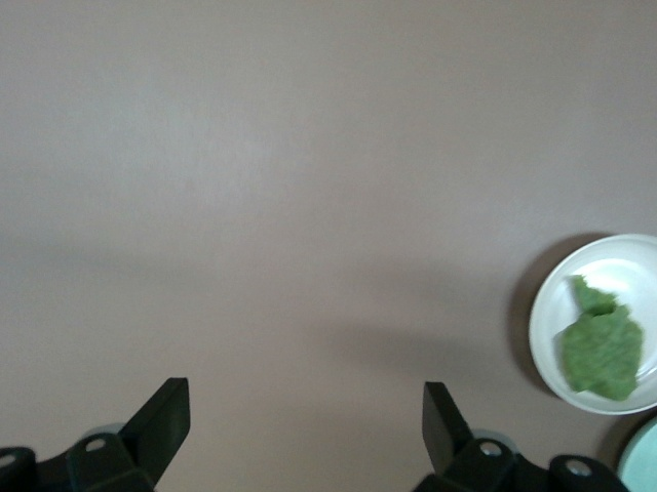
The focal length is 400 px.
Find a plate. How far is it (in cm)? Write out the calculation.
Position in the image: (548, 332)
Edges: (592, 242), (592, 412)
Apparent span = 412 - 242 = 170 px
True span: about 18.9 cm
Depth = focal length * true span / apparent span = 400 * 18.9 / 170 = 44.5 cm
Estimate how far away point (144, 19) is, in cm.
40.6
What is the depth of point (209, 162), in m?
0.422
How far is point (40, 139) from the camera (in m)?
0.415
